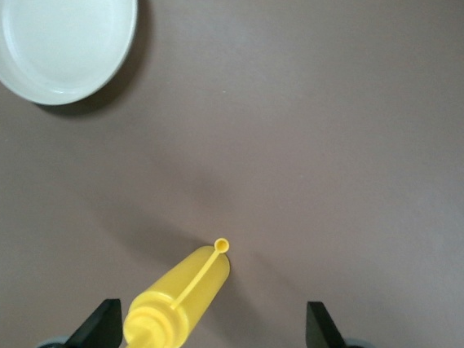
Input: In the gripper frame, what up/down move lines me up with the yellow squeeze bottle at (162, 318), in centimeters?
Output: down by 3.2
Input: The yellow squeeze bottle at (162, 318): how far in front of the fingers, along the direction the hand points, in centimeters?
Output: 4.9
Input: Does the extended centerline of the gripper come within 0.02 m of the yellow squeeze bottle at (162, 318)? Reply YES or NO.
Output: NO
